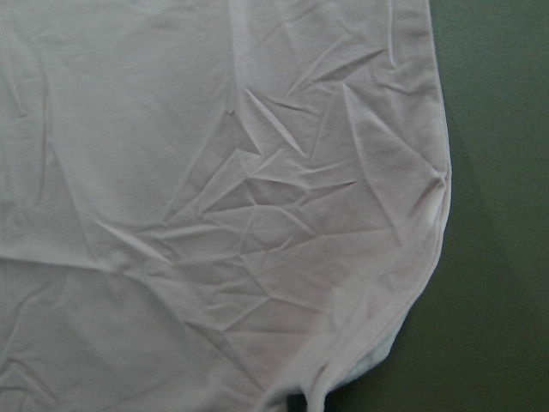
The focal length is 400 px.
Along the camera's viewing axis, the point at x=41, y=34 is 25.0 cm out.
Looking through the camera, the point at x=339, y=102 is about 21.5 cm away.
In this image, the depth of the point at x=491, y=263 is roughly 19.3 cm.
